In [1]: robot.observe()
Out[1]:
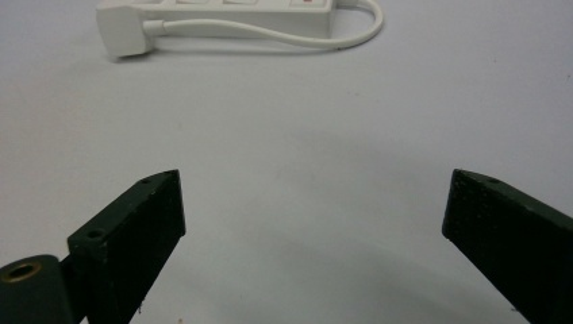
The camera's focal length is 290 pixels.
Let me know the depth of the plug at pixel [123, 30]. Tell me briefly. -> Roughly 232 mm from the viewpoint.
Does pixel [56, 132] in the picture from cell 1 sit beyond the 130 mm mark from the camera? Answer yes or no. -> Yes.
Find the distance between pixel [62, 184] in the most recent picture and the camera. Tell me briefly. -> About 165 mm from the camera.
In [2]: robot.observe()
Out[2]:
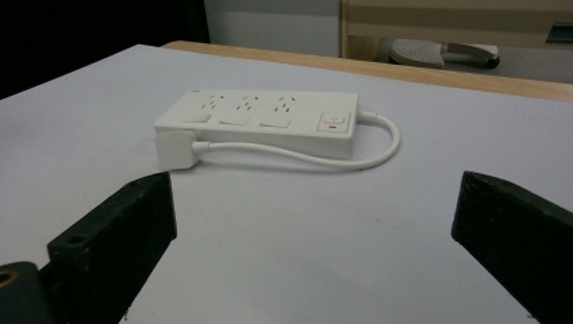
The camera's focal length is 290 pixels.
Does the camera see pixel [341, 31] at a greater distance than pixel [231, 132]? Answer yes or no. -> Yes.
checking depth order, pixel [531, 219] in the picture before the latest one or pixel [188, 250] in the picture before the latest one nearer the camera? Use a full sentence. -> Pixel [531, 219] in the picture before the latest one is in front.
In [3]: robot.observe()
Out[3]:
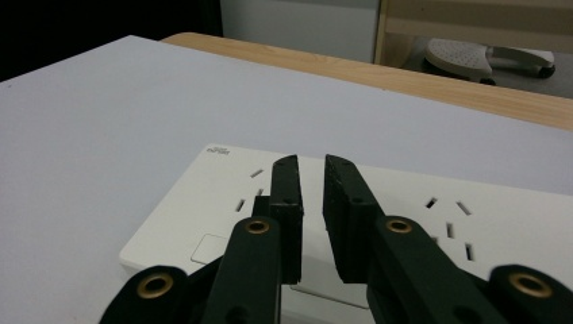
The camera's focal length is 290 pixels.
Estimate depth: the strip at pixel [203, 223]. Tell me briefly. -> Roughly 136 mm.
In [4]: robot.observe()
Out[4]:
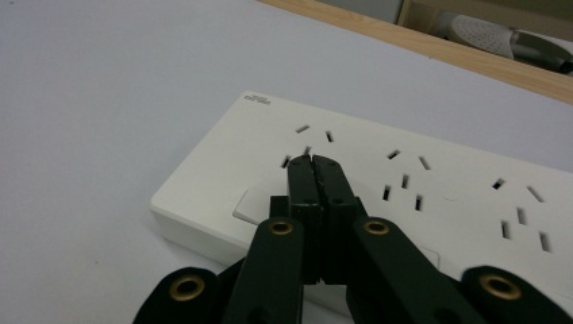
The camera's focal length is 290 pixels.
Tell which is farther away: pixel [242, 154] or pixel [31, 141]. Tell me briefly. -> Pixel [31, 141] is more distant.
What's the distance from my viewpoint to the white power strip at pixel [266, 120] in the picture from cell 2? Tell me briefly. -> That's 295 mm.
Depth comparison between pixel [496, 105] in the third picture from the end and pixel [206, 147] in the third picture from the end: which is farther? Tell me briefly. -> pixel [496, 105] in the third picture from the end
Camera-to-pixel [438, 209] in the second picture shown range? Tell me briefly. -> 218 mm, roughly.
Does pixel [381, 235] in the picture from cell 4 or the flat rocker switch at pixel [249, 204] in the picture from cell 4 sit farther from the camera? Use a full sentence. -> The flat rocker switch at pixel [249, 204] in the picture from cell 4 is the farther one.
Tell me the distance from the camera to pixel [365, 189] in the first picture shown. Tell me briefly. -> It's 148 mm away.
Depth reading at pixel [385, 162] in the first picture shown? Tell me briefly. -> Maybe 158 mm.
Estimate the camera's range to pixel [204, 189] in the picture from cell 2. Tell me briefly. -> About 263 mm.
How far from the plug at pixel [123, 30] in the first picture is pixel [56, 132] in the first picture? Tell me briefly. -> Looks like 96 mm.
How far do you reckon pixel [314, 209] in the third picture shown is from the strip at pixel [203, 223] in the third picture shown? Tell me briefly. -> 52 mm or so.
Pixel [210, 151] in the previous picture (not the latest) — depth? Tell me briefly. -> 177 mm or so.
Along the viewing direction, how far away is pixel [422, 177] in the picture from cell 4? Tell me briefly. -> Depth: 124 mm.
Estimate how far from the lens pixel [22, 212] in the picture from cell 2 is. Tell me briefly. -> Close to 266 mm.
